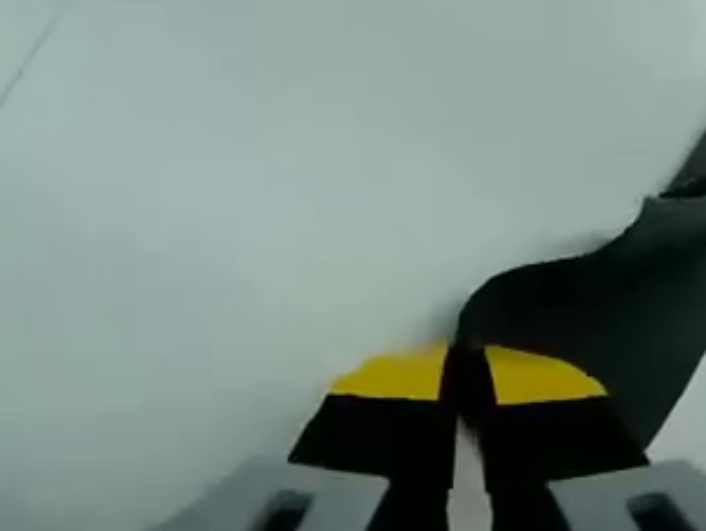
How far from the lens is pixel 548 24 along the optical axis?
19.6 cm

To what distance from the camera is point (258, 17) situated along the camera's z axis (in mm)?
169

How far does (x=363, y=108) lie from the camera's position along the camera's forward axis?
168 mm

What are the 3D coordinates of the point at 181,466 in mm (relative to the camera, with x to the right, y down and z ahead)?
(-48, 56, 120)

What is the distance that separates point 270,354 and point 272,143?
0.219ft

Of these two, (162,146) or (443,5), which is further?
(443,5)

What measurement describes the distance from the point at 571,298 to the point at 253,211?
0.340 feet

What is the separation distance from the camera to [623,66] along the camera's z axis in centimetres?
19.9

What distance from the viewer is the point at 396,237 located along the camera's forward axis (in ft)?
0.519

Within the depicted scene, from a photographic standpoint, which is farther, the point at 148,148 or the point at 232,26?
the point at 232,26

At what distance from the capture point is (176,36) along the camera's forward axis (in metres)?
0.158

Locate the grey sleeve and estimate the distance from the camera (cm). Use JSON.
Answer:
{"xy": [625, 293], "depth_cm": 15.3}

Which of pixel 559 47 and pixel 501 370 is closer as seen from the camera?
pixel 501 370

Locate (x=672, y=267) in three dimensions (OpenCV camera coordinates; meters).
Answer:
(0.120, 0.007, 0.162)

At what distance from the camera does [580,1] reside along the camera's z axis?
0.206m

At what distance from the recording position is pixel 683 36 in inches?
8.89

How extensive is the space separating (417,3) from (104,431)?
0.195m

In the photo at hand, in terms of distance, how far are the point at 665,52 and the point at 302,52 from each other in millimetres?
201
